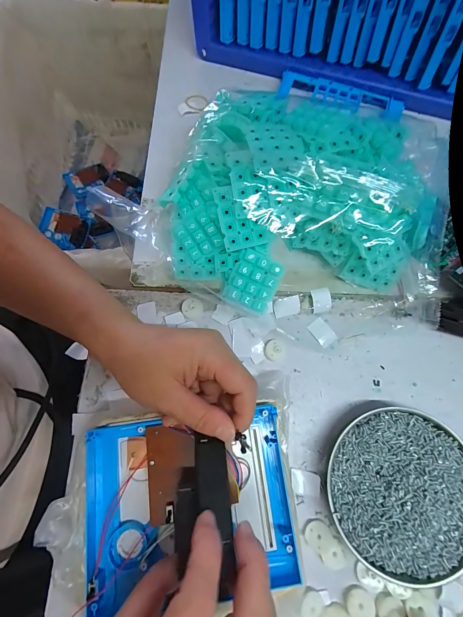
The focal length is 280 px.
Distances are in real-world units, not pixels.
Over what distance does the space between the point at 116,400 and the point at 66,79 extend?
1.223 m

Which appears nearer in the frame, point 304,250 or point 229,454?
point 229,454

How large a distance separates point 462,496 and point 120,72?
1280 millimetres

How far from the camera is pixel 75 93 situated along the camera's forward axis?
103.4cm

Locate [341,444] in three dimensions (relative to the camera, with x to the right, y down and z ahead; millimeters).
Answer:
(102, 126, 262)

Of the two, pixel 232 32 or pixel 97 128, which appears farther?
pixel 97 128

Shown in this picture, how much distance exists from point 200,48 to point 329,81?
188 millimetres

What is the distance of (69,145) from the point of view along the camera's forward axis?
1123 millimetres

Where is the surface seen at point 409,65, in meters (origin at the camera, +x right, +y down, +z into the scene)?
(0.224, -0.305, 0.354)

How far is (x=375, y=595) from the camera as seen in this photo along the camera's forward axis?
0.801ft

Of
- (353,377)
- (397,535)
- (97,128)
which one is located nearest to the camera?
(397,535)

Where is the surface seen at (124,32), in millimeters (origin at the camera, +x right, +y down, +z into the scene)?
(-304, -786, 803)

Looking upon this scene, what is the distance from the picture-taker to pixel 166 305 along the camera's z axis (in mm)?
317

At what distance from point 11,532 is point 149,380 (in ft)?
0.820

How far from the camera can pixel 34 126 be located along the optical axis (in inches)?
39.67

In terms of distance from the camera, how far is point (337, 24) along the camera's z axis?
0.343 meters

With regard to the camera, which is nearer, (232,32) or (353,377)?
(353,377)

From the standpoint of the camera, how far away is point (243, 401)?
0.203 m

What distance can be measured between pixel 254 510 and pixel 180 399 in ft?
0.419

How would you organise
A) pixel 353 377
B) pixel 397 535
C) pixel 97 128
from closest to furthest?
pixel 397 535
pixel 353 377
pixel 97 128

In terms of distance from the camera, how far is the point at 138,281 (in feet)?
1.015

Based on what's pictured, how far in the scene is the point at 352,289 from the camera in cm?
31.2
